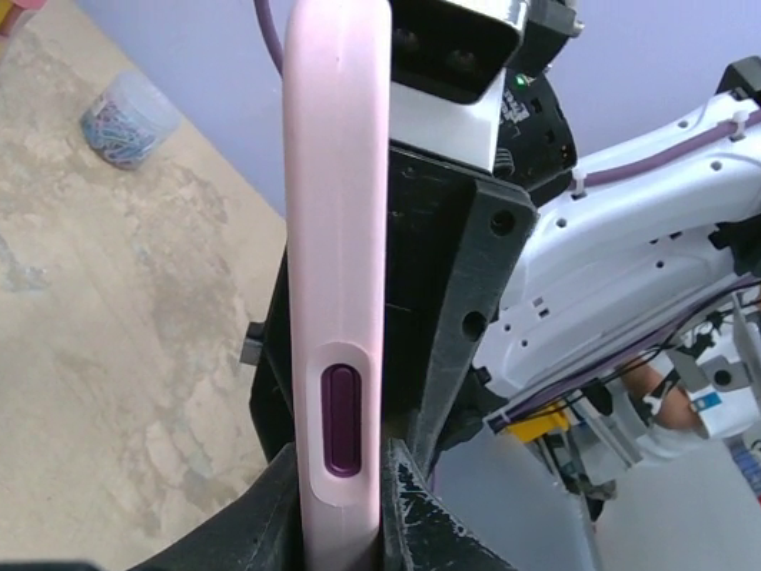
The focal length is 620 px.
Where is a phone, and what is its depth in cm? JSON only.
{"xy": [338, 29], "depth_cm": 6.6}
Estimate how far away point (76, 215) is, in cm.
44.2
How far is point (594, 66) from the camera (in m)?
0.64
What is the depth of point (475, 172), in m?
0.20
